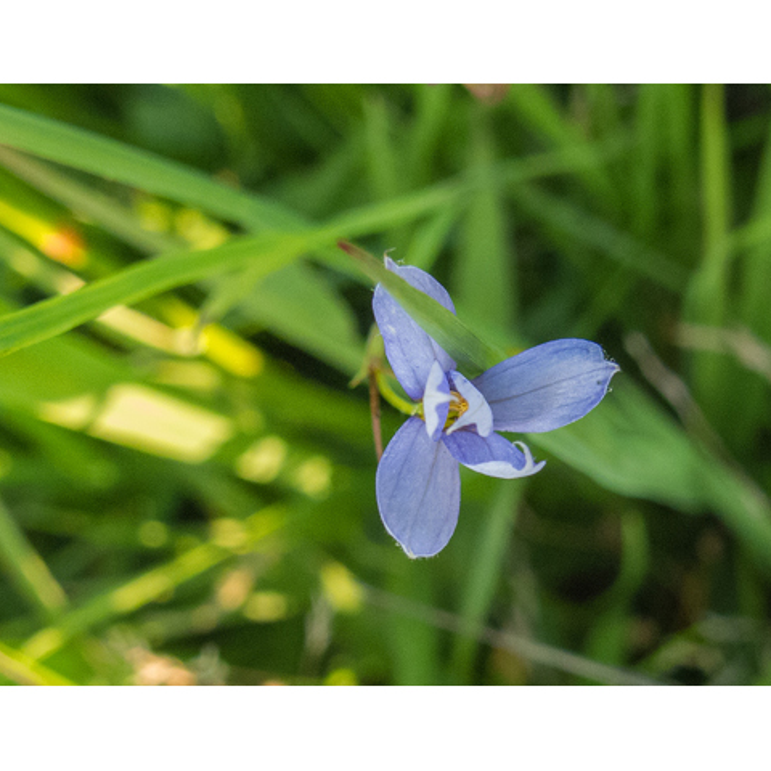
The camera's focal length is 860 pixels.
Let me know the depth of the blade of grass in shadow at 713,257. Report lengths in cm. Roughly 10.0cm.
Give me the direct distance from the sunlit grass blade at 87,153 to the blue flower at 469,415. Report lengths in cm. Roughly 4.6cm.
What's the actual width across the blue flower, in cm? Roughly 1.4cm.
